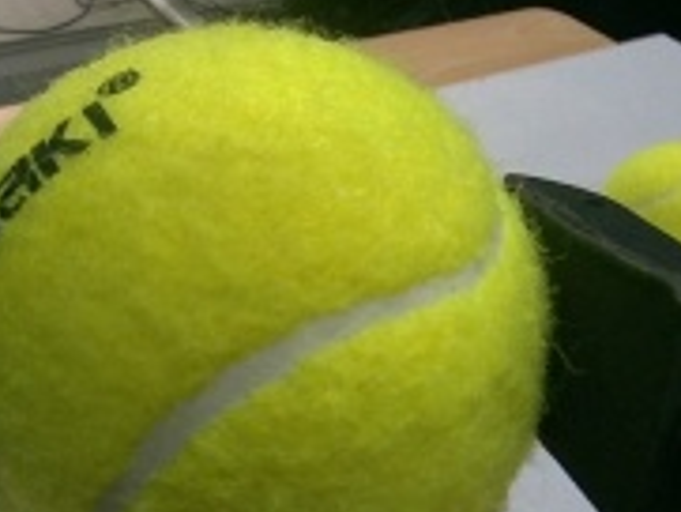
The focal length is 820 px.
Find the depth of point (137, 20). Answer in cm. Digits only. 200.1
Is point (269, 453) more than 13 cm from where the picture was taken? No
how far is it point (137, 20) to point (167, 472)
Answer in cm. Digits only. 207.9
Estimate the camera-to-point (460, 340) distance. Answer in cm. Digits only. 8.1
